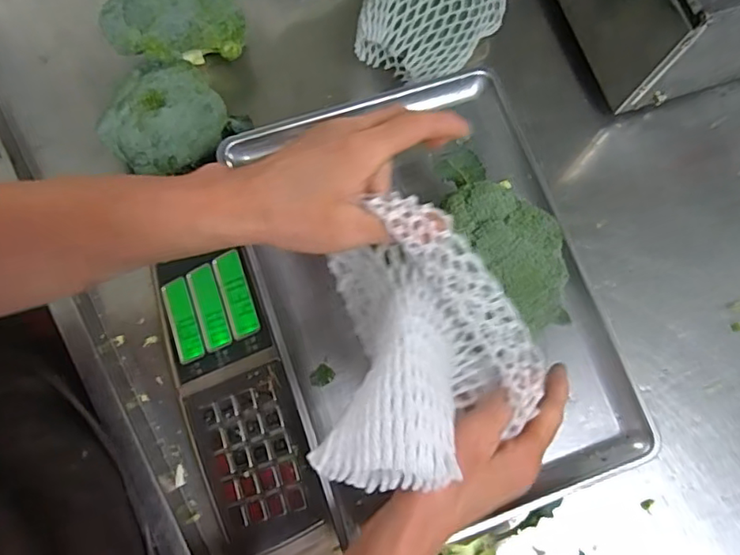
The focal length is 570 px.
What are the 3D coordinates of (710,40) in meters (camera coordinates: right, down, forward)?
(0.302, -0.210, 0.507)

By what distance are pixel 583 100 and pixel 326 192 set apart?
43.8 cm

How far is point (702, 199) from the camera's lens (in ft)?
1.967

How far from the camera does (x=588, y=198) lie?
0.599 m

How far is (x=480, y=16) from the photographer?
1.873 feet

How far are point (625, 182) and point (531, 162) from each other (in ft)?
0.537

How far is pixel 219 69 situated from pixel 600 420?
510mm

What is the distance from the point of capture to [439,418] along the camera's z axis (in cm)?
27.4

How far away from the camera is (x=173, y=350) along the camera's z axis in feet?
1.653

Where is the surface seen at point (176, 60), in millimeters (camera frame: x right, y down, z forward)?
(-177, -199, 525)

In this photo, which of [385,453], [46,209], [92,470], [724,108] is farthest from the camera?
[724,108]

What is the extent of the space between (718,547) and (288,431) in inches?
15.93

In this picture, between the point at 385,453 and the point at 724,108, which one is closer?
the point at 385,453

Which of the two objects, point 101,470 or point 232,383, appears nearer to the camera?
point 101,470

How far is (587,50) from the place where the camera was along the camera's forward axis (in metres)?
0.639

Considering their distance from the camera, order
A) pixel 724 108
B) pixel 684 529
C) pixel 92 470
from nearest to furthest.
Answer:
1. pixel 92 470
2. pixel 684 529
3. pixel 724 108

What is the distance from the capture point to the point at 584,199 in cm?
59.7

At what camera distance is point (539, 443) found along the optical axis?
35.9 cm

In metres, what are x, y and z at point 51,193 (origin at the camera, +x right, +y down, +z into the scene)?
(-0.179, -0.047, 0.321)

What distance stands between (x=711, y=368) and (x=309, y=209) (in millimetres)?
457

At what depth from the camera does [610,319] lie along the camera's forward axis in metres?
0.570

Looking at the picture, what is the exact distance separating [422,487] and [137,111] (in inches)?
16.07

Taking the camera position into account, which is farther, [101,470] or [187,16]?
[187,16]
